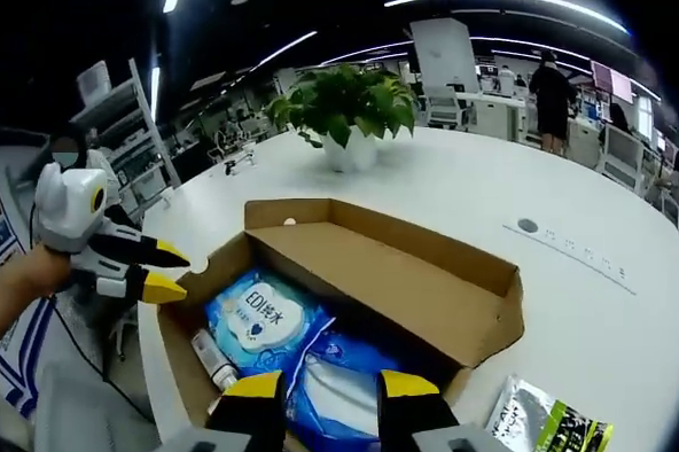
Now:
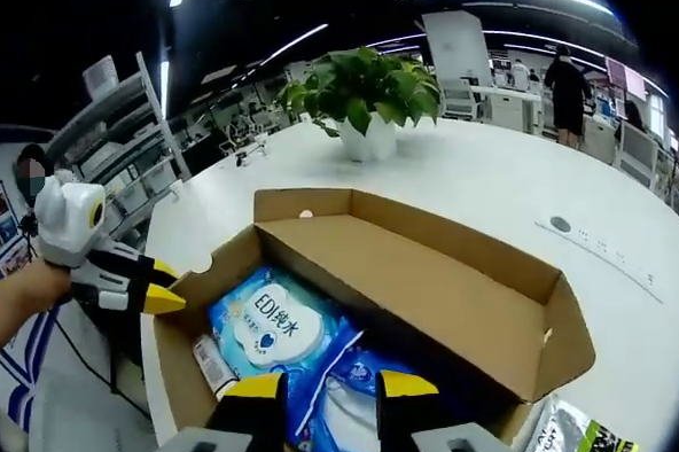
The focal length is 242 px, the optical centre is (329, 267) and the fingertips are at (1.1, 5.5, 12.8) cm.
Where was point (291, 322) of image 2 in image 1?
[277, 313]
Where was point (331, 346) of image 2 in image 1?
[309, 330]
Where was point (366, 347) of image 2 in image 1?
[339, 330]
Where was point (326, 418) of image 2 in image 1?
[306, 388]
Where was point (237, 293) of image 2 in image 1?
[230, 291]
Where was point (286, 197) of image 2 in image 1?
[272, 207]
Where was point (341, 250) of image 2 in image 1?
[319, 253]
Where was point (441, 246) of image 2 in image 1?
[410, 248]
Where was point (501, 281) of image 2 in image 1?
[463, 277]
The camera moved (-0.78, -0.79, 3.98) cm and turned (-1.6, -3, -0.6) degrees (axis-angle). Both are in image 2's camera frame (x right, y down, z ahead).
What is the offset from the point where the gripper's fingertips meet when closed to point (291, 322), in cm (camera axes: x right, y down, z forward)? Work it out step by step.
Match in image 1: (277, 313)
Lens distortion: small
Corrected for the turn = (277, 313) rotated by (1.6, 3, 0.6) degrees = (290, 305)
Shift in y = 305 - 322 = -17 px
Pixels from centre = 305 - 267 = 38 px
Depth = (focal length * move down - pixels from centre * move ahead) / shift = (242 * (-0.79) - 38 * 3.98) / (-17) = (-191.18 - 151.24) / (-17) = -342.42 / (-17) = 20.1 cm
Right of the camera = (x - centre x) * depth / focal length = (291 - 329) * 20.1 / 242 = -3.2 cm
Down from the camera = (y - centre y) * depth / focal length = (322 - 267) * 20.1 / 242 = 4.6 cm
Offset = (right, down, depth) - fingertips = (-3.2, 4.6, 20.1) - (1.1, 5.5, 12.8) = (-4.3, -0.9, 7.3) cm
Between the fingers? no
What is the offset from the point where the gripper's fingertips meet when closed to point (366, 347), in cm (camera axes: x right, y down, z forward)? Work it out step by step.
Match in image 1: (339, 330)
Lens distortion: small
Corrected for the turn = (339, 330) rotated by (1.6, 3, 0.6) degrees = (351, 323)
Shift in y = 323 - 347 = -24 px
Pixels from centre = 323 - 267 = 56 px
Depth = (focal length * move down - pixels from centre * move ahead) / shift = (242 * (-0.79) - 56 * 3.98) / (-24) = (-191.18 - 222.88) / (-24) = -414.06 / (-24) = 17.3 cm
Right of the camera: about 2.7 cm
Down from the camera: about 5.9 cm
Offset = (right, down, depth) - fingertips = (2.7, 5.9, 17.3) - (1.1, 5.5, 12.8) = (1.6, 0.4, 4.5) cm
Between the fingers? no
